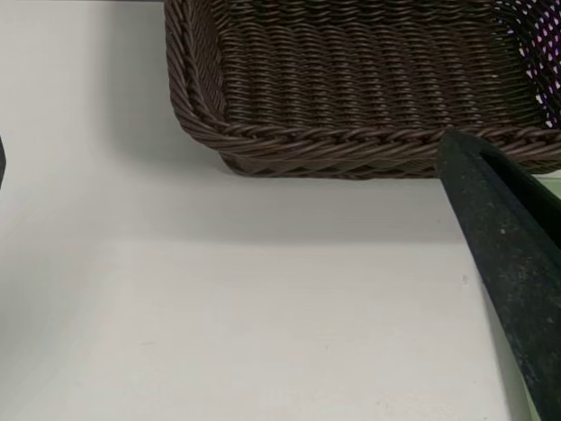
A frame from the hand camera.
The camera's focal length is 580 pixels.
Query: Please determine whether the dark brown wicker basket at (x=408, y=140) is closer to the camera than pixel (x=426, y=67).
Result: Yes.
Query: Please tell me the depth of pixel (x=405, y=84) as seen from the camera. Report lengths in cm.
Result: Approx. 44.4 centimetres.
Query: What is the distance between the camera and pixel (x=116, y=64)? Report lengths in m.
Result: Approx. 0.427 metres.
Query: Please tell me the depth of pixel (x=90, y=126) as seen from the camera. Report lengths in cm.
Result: Approx. 40.0 centimetres.
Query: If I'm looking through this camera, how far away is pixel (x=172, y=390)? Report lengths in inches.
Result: Approx. 13.2 inches.
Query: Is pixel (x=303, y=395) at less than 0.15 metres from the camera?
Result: No.
